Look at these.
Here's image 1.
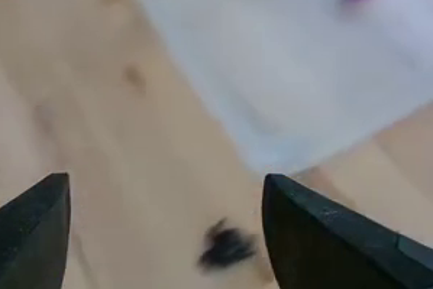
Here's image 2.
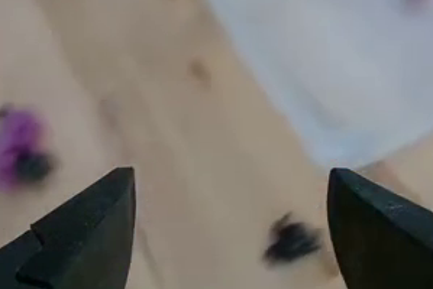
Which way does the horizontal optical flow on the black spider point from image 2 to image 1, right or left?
left

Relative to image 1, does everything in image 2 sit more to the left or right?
right

